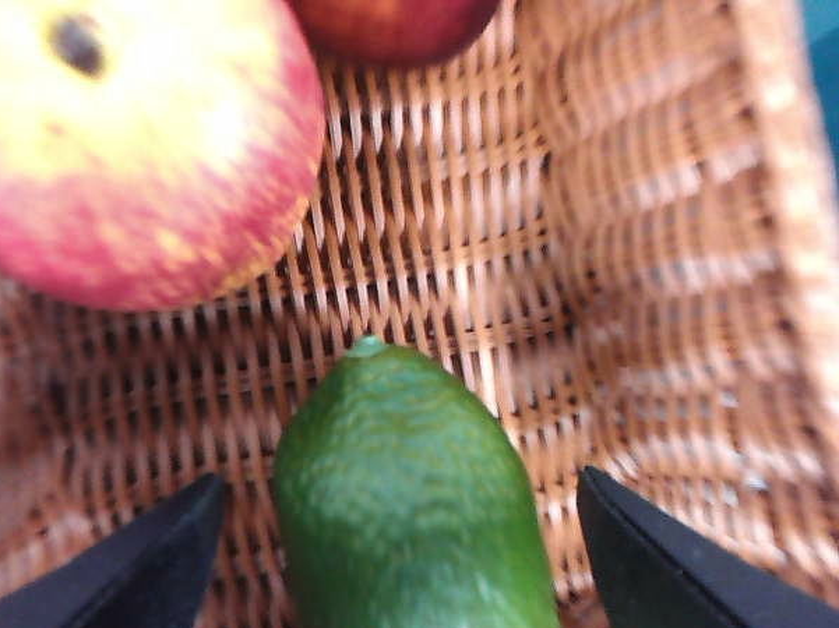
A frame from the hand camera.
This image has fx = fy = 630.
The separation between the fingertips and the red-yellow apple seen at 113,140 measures 7.9cm.
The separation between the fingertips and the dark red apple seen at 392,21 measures 9.0cm.
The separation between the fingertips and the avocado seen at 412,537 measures 1.6cm.
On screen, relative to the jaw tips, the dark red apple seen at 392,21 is higher.
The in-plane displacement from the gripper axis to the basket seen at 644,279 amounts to 5.6cm right and 3.1cm up.
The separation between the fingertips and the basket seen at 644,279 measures 7.5cm.
